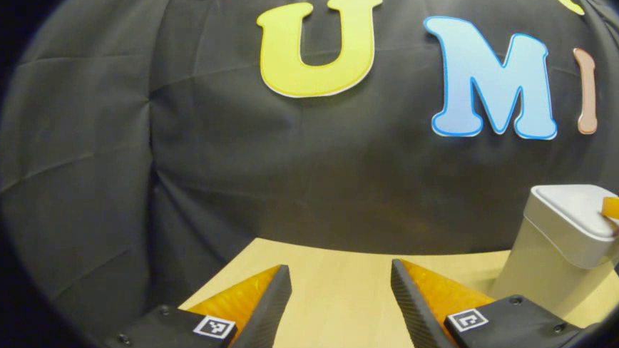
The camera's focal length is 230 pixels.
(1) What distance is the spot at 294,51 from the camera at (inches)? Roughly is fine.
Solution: It's 20 in away.
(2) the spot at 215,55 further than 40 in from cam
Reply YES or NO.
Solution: NO
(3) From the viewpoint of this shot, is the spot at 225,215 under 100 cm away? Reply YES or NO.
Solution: YES
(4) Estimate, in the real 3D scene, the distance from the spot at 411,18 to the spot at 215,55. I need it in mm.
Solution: The distance is about 579 mm.
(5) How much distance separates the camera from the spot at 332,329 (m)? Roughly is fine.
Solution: Somewhere near 0.35 m.
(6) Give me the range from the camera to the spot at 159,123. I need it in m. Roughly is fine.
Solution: Around 0.71 m.
